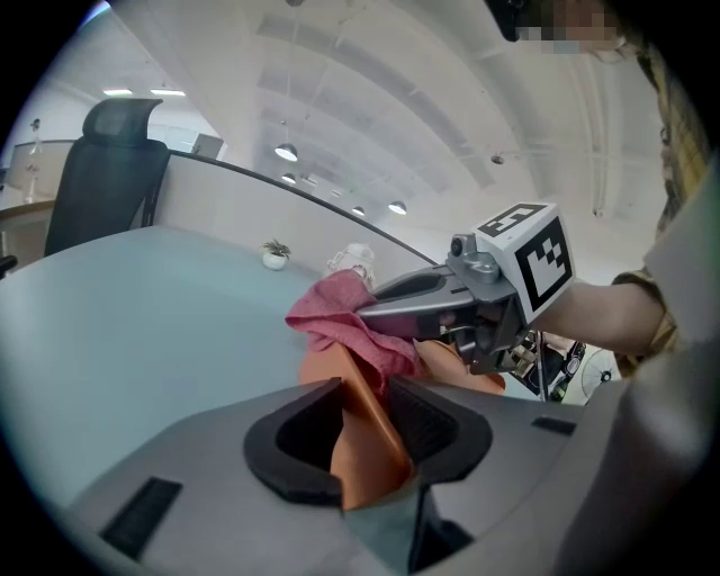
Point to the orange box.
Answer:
[366,461]

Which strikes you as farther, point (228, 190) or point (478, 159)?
point (478, 159)

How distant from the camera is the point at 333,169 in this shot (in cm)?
453.5

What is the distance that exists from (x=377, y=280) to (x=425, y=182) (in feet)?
15.296

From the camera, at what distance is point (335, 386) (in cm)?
9.6

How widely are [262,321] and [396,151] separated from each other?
4675 millimetres

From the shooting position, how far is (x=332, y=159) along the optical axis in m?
4.173

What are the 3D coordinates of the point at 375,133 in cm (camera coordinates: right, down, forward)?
(27.7, -350.9, 296.1)

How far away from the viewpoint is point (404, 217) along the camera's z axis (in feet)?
17.301

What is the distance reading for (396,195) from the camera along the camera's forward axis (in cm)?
495.2

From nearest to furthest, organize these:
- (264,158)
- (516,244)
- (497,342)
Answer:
(516,244) < (497,342) < (264,158)

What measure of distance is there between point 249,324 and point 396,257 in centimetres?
67.9

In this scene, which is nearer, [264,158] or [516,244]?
[516,244]

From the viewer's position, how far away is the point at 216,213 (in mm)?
429

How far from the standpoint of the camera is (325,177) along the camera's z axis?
481.5 cm

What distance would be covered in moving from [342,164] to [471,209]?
12.537 ft

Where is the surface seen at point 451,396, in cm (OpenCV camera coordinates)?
(3.9, 4.7, 6.3)

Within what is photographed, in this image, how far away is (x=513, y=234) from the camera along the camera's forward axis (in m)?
0.093
